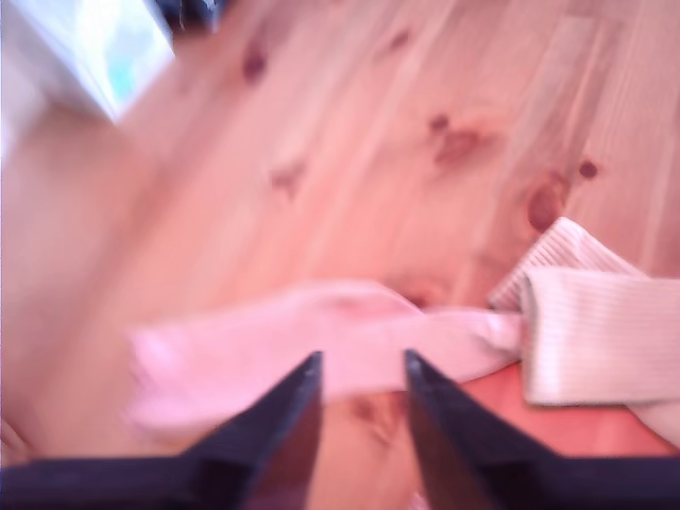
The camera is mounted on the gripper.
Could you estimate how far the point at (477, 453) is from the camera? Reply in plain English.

The range from the camera to the point at (477, 453) is 0.081 meters.

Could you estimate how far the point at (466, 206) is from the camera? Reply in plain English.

The range from the camera to the point at (466, 206) is 0.311 meters.

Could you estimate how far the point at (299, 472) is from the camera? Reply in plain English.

The range from the camera to the point at (299, 472) is 0.103 meters.

